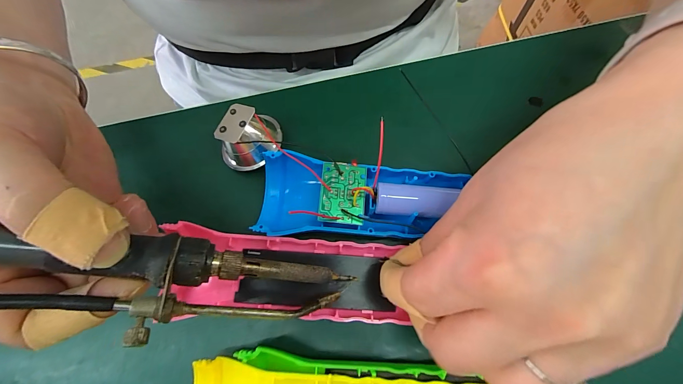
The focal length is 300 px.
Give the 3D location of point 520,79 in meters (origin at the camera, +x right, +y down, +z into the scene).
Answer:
(0.134, -0.084, 0.222)

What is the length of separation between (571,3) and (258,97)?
2.680 feet

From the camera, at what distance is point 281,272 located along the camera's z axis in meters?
0.14

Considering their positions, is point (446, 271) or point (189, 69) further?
point (189, 69)

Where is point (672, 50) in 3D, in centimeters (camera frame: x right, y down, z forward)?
(10.4, -4.5, 9.3)

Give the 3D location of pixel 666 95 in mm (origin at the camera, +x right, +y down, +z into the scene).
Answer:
(99, -30, 90)

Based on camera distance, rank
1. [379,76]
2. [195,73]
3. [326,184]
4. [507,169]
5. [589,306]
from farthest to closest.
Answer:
[195,73] → [379,76] → [326,184] → [507,169] → [589,306]

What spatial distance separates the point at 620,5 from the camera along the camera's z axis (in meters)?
0.59

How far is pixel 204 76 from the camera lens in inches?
10.95

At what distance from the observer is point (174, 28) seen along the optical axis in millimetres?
233

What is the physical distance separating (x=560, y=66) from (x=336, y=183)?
0.19m

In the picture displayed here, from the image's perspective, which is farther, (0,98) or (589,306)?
(0,98)

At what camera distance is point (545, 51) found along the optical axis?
22.1 cm

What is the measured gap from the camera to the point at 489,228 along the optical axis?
92 mm

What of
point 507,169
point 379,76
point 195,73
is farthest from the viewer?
point 195,73

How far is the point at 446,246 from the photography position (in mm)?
106

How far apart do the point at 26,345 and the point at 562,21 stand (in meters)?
0.99

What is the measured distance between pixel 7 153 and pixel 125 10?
79.3 cm

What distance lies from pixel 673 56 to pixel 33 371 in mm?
324

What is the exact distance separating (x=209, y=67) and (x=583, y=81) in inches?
12.04

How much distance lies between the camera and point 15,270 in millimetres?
112

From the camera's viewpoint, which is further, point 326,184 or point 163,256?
point 326,184

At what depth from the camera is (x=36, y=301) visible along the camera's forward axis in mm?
111
